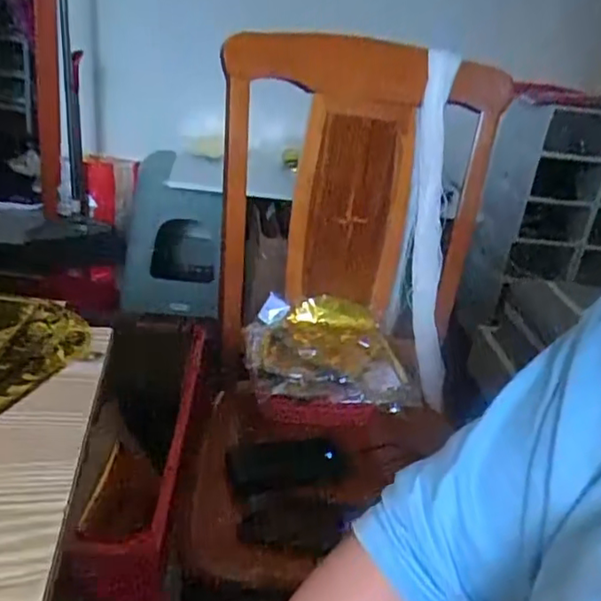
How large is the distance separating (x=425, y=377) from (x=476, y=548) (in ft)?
2.755

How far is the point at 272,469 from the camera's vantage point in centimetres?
87.0

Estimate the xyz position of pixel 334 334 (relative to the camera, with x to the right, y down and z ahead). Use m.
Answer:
(0.057, 0.057, 1.048)

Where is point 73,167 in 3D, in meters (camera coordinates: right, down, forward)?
(-0.678, -0.398, 1.867)

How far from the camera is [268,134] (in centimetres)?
224.5

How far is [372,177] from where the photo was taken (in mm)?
1077

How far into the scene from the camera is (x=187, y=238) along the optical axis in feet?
7.684

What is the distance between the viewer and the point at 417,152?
1.157m

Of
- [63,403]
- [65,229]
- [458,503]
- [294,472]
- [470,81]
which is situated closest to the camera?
[458,503]

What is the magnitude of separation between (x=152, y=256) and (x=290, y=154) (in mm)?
686

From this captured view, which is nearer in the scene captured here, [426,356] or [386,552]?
[386,552]

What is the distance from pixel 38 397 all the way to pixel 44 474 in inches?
3.10

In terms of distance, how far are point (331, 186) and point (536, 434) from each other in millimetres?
830

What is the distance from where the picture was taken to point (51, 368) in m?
0.441

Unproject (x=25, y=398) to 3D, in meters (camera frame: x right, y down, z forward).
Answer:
(-0.179, 0.064, 0.408)

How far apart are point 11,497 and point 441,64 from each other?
998 millimetres

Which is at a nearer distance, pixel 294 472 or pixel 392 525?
pixel 392 525

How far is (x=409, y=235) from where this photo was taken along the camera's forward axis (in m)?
1.186

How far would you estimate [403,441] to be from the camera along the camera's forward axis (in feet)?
3.051

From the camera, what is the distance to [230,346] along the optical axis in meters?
1.056

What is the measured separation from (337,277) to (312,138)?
26.0 cm

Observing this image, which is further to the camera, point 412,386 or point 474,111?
point 474,111

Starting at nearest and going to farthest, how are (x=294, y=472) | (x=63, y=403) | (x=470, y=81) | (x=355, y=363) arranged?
(x=63, y=403)
(x=294, y=472)
(x=355, y=363)
(x=470, y=81)
